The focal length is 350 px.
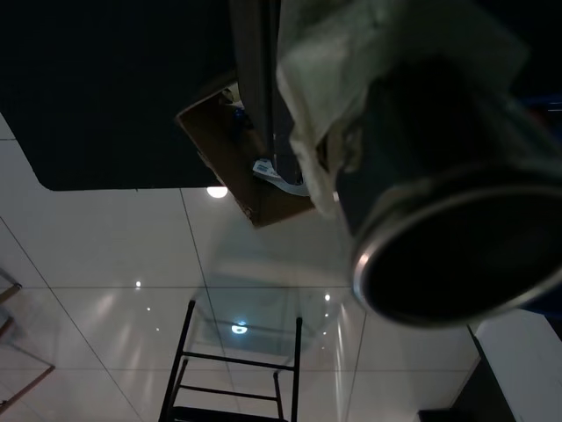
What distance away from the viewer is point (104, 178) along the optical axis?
32.15 inches

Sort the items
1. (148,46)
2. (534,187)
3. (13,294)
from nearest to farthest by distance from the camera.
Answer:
(534,187) → (148,46) → (13,294)

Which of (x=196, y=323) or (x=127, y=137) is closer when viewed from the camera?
(x=127, y=137)

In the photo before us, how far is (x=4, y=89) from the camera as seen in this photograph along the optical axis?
0.679 metres

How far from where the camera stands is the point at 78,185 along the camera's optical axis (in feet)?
2.727

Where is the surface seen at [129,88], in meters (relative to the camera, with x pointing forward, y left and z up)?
(0.669, 0.295, 0.246)

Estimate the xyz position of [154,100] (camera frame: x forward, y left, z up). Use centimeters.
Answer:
(68.3, 25.0, 22.6)

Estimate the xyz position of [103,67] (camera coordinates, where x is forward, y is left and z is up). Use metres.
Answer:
(0.646, 0.335, 0.278)

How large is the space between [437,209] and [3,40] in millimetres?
815

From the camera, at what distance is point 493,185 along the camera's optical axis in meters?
0.108

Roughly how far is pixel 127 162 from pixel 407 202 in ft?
2.566

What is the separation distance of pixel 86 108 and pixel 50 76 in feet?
0.263

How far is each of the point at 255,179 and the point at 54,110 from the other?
0.439 meters

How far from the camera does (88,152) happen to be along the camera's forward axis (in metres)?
0.766

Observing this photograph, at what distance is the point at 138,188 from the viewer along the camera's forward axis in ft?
2.732

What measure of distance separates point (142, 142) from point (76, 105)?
143 mm

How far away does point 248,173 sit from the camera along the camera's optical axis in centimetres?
71.3

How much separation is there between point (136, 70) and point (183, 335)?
739 mm

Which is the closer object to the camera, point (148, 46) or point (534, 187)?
point (534, 187)

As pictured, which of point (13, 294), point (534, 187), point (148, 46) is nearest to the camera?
point (534, 187)

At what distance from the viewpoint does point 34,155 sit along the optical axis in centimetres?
77.7

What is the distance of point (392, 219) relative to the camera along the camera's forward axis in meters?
0.115
